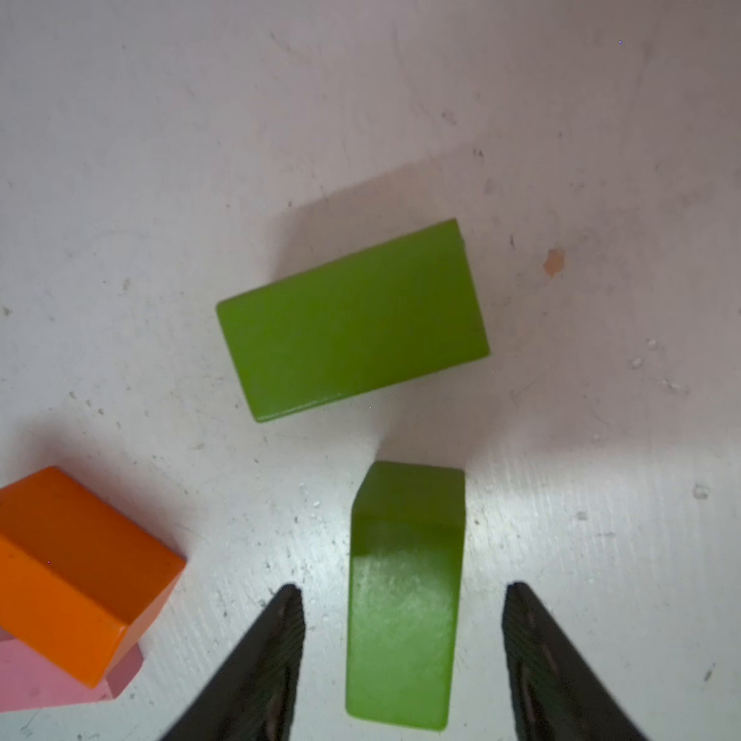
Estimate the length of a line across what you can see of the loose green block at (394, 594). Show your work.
Real span ≈ 3.0 cm
Edge pixels: (348, 591), (459, 599)
Apparent span = √((459 − 348)² + (599 − 591)²) = 111 px
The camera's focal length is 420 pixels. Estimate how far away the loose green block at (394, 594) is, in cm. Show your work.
Depth = focal length × real span ÷ apparent span = 420 × 3.0 ÷ 111 = 11.4 cm
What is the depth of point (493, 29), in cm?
10.7
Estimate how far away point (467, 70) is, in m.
0.110
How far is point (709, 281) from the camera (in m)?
0.113
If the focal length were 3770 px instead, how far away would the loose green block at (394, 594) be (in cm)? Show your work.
Depth = focal length × real span ÷ apparent span = 3770 × 3.0 ÷ 111 = 101.9 cm
